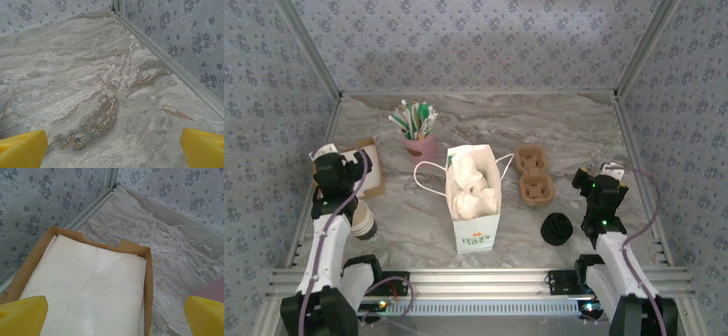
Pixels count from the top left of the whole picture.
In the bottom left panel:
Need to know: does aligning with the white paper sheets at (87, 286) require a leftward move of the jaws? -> yes
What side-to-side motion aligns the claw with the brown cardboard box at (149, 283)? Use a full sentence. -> The lateral shift required before the jaws line up with the brown cardboard box at (149, 283) is 6.2cm right.
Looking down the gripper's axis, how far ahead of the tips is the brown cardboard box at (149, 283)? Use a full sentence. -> Projected onto the approach axis, the distance from the fingertips to the brown cardboard box at (149, 283) comes to 13.6cm.
